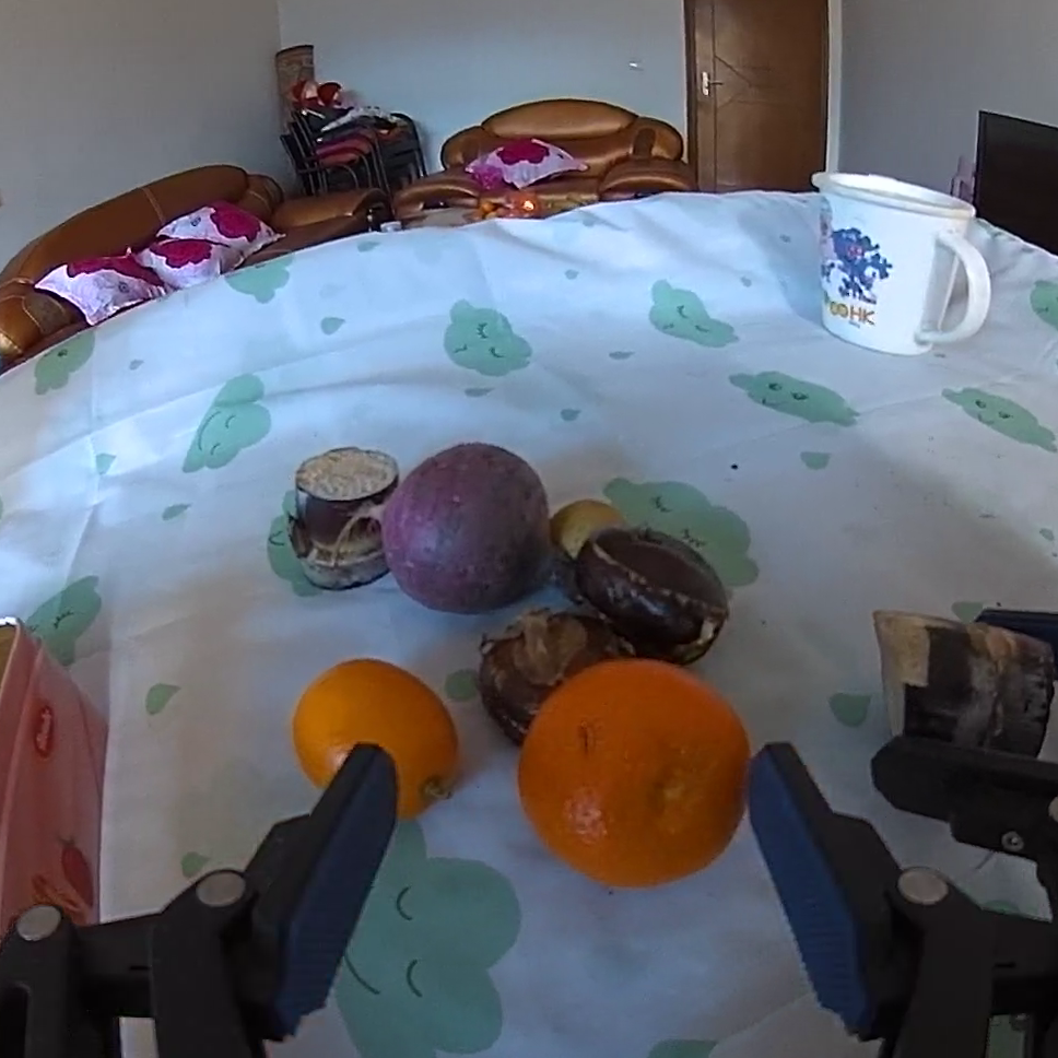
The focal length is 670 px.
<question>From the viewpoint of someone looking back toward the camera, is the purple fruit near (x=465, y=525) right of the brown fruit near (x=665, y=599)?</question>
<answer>yes</answer>
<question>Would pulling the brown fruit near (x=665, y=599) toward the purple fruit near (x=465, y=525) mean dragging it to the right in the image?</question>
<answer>no</answer>
